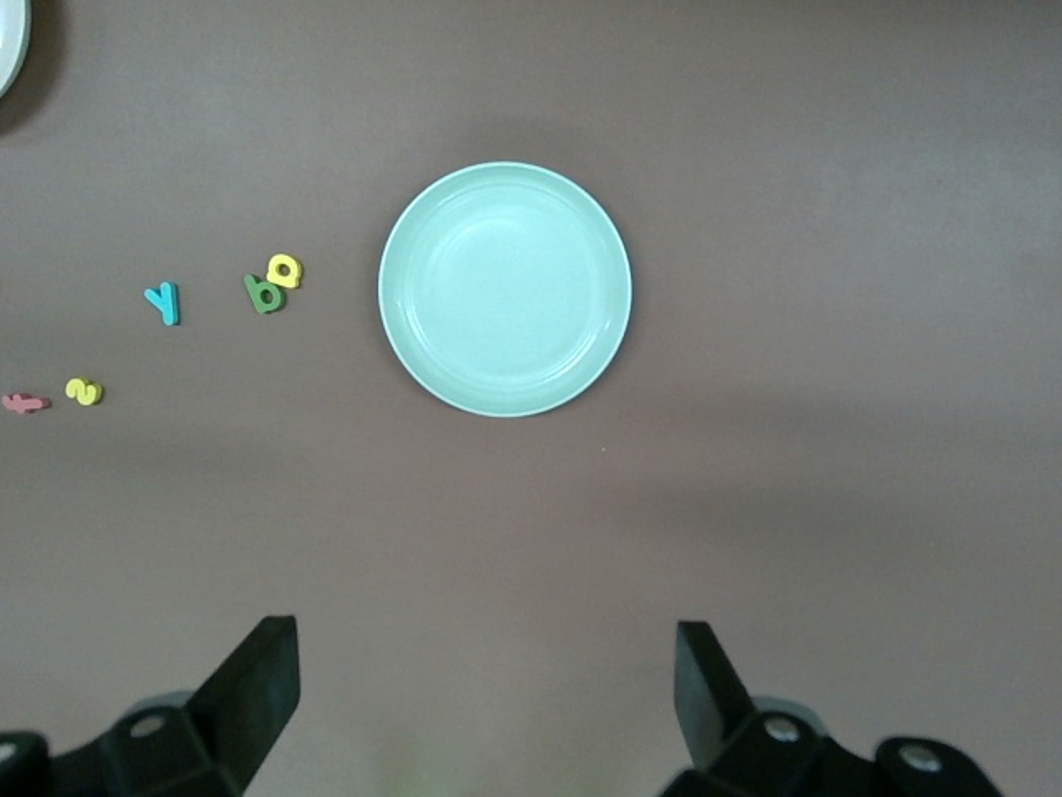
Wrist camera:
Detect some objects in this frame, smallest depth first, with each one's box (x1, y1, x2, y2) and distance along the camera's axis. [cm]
- turquoise plate: [378, 163, 632, 417]; 51.9 cm
- blue letter: [144, 282, 179, 325]; 52.4 cm
- yellow letter: [266, 254, 304, 289]; 52.6 cm
- yellow letter: [65, 377, 103, 407]; 54.3 cm

